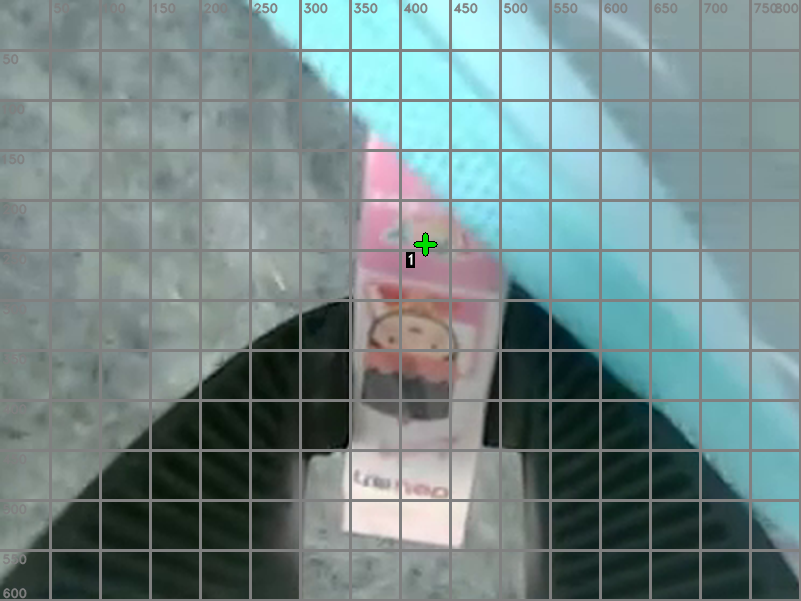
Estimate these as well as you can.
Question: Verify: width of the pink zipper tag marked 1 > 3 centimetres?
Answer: nope

